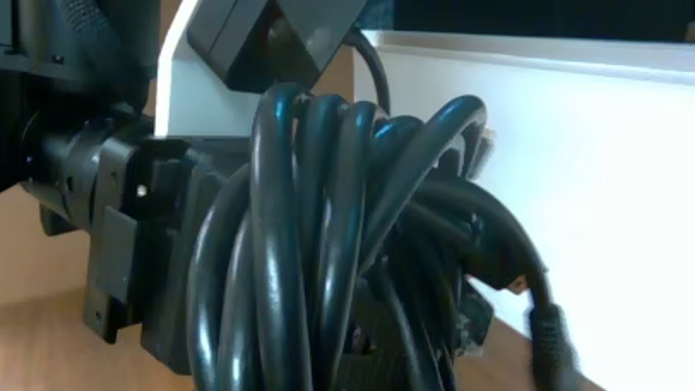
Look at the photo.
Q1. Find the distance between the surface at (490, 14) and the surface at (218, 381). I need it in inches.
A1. 37.8 inches

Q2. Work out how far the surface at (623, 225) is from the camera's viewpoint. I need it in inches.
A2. 25.5 inches

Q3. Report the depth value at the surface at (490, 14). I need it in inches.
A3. 37.2 inches

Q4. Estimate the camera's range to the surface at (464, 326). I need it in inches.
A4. 6.5 inches

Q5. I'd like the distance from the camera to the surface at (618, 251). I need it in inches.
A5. 25.9 inches

